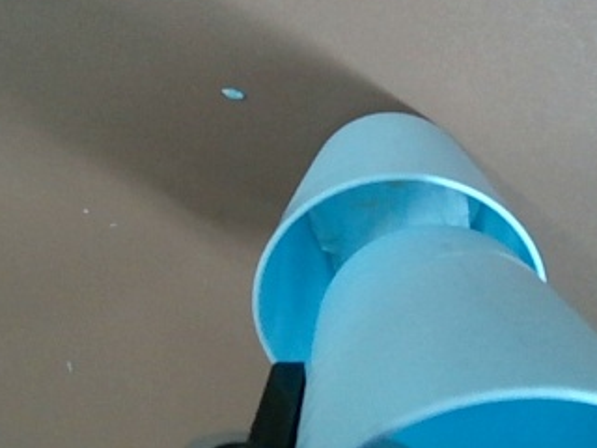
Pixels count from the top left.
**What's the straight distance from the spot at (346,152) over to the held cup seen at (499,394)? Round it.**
Straight line: 12 cm.

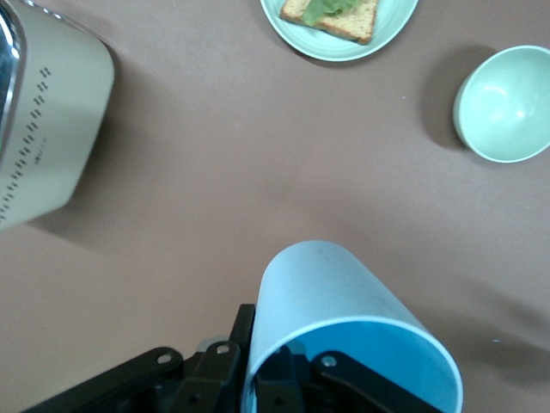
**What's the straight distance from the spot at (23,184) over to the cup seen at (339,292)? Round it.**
Straight line: 37 cm.

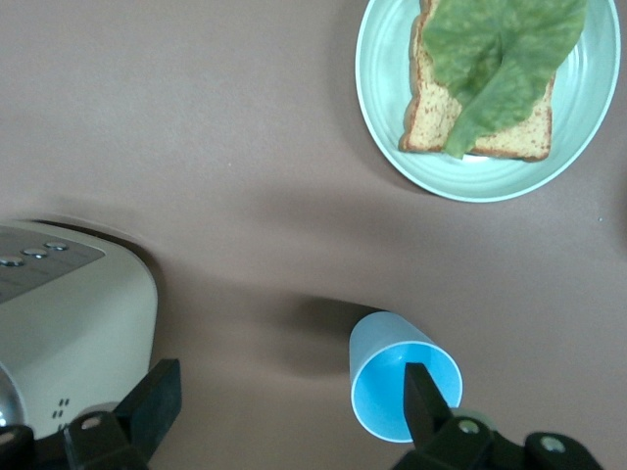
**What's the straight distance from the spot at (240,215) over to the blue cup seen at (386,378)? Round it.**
Straight line: 19 cm.

